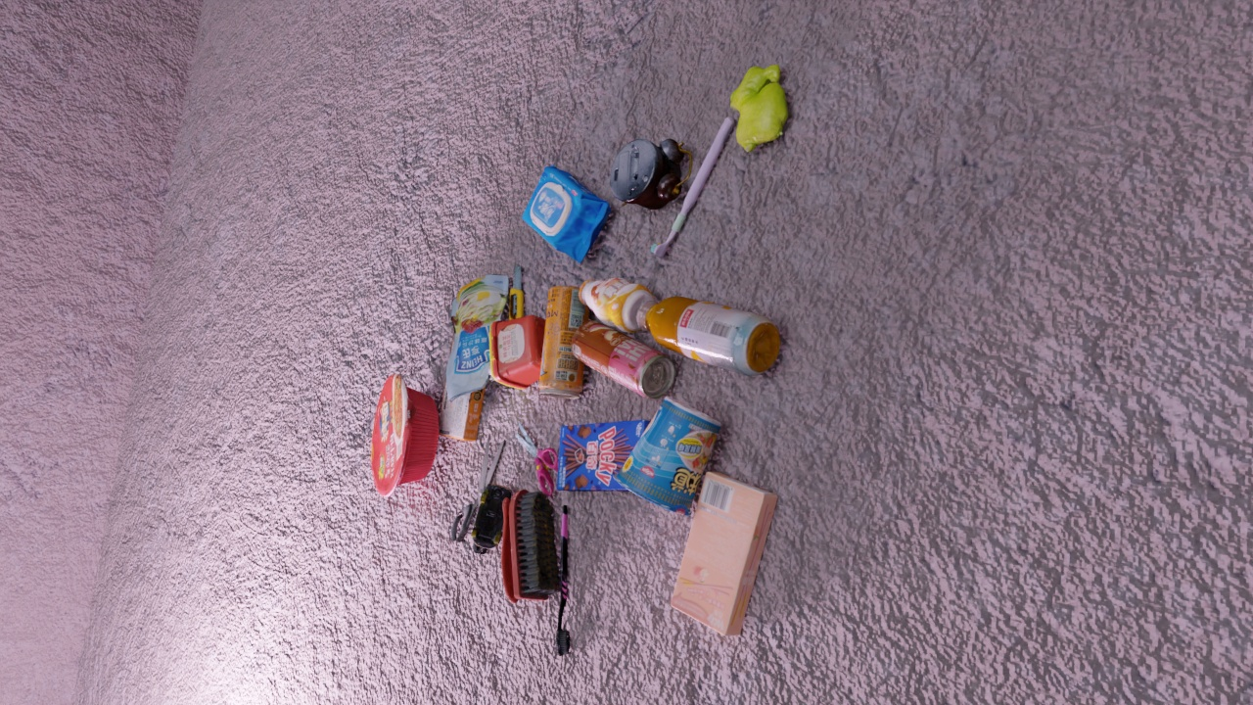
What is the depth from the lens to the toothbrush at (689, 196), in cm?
110.7
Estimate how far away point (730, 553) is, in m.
0.959
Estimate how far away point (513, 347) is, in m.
1.207
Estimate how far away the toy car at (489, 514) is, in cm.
126.1
